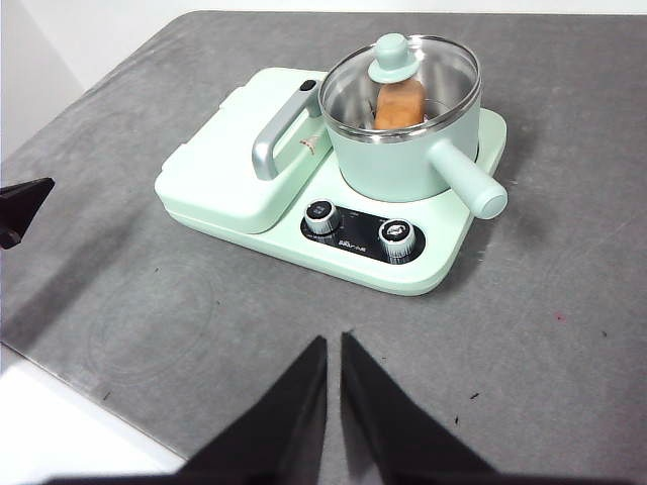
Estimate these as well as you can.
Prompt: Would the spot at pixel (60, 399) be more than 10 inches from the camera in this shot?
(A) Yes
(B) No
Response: A

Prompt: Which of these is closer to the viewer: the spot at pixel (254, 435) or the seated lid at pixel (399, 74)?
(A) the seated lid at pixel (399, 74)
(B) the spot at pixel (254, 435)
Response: B

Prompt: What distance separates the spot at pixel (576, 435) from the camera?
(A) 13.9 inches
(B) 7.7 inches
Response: A

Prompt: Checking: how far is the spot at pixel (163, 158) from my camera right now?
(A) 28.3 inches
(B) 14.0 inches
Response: A

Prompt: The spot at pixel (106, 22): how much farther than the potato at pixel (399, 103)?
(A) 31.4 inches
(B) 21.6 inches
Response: A

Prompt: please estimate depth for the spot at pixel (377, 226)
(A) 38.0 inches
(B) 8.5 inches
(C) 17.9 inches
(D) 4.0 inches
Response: C

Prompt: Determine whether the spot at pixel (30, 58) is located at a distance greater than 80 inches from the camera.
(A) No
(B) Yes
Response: A

